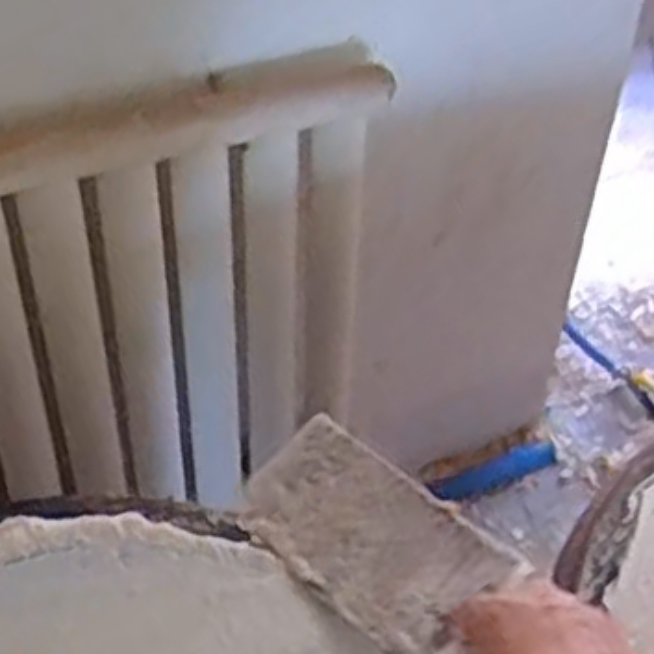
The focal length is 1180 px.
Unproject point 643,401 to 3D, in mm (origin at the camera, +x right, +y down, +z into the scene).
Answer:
(471, 112, 1762)

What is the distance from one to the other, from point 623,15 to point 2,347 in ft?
2.45

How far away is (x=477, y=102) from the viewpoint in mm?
1388

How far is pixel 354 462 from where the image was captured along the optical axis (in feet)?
2.73

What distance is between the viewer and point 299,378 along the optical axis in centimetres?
135.8

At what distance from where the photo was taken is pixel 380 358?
1608 millimetres

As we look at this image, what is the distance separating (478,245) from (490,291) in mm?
77

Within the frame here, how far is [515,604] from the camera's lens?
24.98 inches

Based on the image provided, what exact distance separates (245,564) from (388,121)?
2.470 feet

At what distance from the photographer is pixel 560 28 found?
1317mm

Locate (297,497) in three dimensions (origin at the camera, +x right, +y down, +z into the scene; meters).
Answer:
(-0.021, 0.122, 0.831)

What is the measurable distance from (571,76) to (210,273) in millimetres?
472

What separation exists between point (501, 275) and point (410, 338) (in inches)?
5.92

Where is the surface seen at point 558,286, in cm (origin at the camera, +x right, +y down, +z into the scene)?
(30.4, -5.2, 156.3)

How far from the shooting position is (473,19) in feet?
4.25

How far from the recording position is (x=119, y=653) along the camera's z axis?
29.03 inches

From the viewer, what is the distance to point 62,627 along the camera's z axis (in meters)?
0.75
